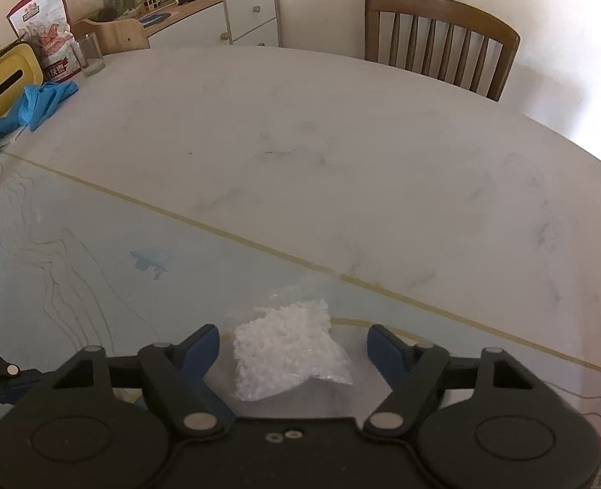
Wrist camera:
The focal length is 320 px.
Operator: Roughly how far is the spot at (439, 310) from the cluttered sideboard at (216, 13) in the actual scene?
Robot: About 83.2 cm
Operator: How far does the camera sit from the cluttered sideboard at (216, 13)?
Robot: About 62.7 cm
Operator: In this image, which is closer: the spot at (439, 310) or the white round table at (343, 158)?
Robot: The spot at (439, 310)
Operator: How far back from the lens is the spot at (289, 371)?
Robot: About 13.8 cm
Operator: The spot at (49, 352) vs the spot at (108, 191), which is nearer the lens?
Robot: The spot at (49, 352)
